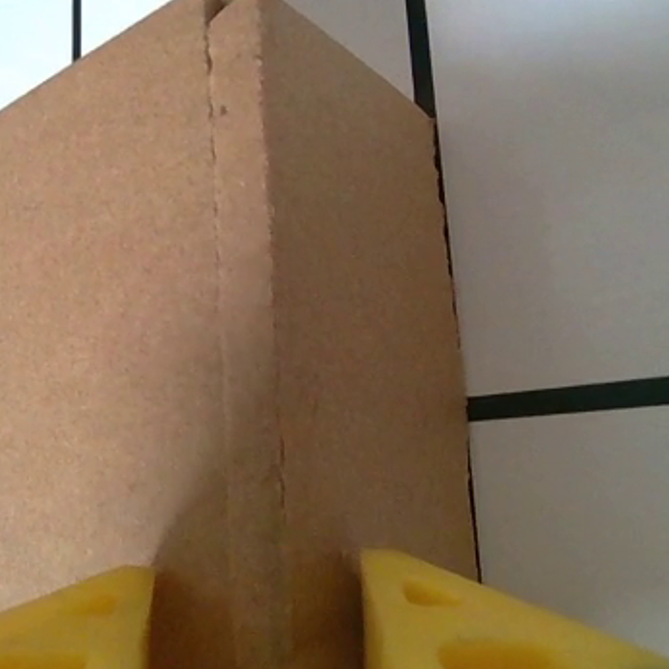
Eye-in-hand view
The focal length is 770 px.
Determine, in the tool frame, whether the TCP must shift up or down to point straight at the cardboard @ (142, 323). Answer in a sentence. For pointing at the cardboard @ (142, 323), the required vertical shift in the gripper frame is up.
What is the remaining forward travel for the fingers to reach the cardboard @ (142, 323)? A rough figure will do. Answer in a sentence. The gripper's remaining advance to be level with the cardboard @ (142, 323) is 2 centimetres.
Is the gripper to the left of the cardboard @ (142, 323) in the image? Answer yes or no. no
